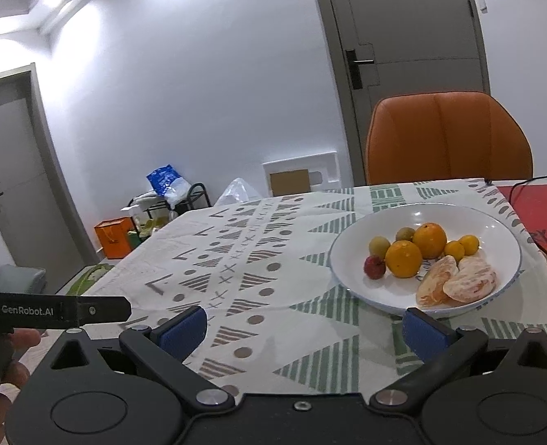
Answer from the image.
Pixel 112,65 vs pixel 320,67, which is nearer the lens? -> pixel 320,67
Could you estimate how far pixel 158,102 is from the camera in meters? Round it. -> 1.9 metres
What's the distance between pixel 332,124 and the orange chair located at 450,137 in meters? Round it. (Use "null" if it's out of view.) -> 1.0 metres
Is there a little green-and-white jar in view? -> no
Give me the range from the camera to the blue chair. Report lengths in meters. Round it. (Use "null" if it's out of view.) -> null
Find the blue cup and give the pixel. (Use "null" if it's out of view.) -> null
